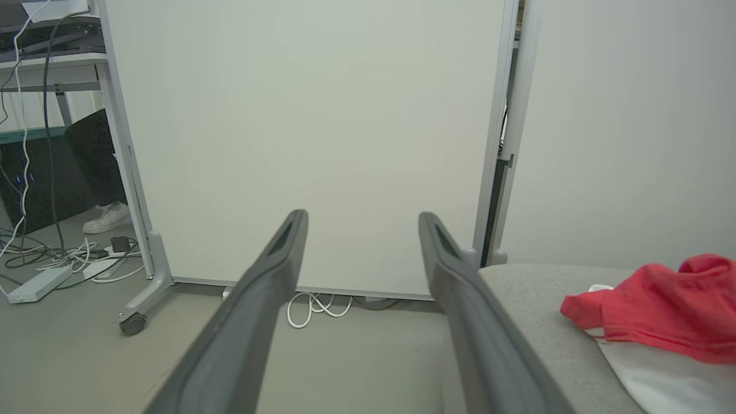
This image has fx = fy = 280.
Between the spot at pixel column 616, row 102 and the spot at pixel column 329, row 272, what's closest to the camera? spot at pixel column 616, row 102
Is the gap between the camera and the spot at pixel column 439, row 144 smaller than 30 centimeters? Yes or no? no
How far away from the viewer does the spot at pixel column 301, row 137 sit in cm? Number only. 72.5
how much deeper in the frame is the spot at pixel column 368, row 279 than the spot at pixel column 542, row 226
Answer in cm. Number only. 11.7
